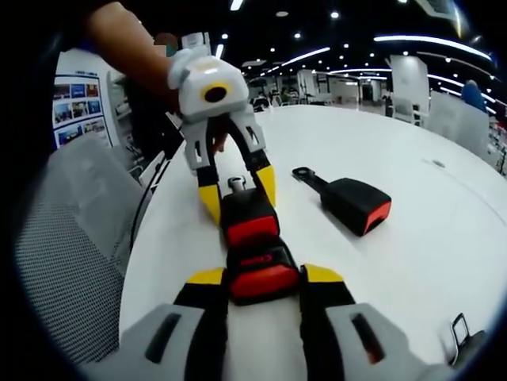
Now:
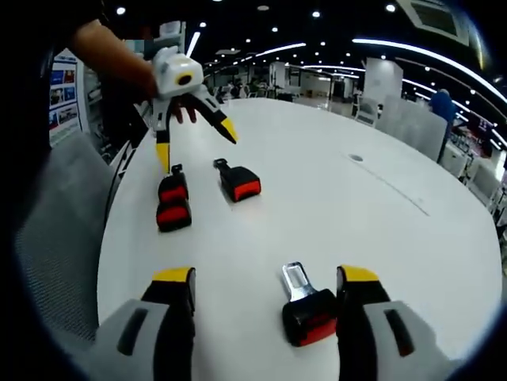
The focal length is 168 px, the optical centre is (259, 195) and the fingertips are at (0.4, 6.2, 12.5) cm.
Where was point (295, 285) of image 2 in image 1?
out of view
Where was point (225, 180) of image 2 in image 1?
[333, 200]
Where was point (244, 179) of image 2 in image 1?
[375, 201]
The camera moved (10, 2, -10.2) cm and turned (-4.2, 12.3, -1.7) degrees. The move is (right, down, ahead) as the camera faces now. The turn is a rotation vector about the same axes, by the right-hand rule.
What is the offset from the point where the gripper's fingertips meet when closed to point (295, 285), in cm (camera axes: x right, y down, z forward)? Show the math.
Match in image 1: out of view, so can't triangulate
Depth by eye ≈ 14.7 cm
Right of the camera ≈ 3.6 cm
Down from the camera ≈ 9.0 cm
From the fingertips = (right, down, depth) − fingertips = (3.6, 9.0, 14.7) − (0.4, 6.2, 12.5) = (3.2, 2.8, 2.2) cm
Between the fingers? no
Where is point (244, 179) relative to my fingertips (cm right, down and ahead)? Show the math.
Match in image 1: (375, 201)
Lens distortion: too large to triangulate
Depth by eye ≈ 25.3 cm
Right of the camera = (x − centre x) × depth / focal length = (244 − 259) × 25.3 / 168 = -2.3 cm
Down from the camera = (y − centre y) × depth / focal length = (179 − 195) × 25.3 / 168 = -2.4 cm
From the fingertips = (right, down, depth) − fingertips = (-2.3, -2.4, 25.3) − (0.4, 6.2, 12.5) = (-2.7, -8.6, 12.8) cm
Between the fingers? no
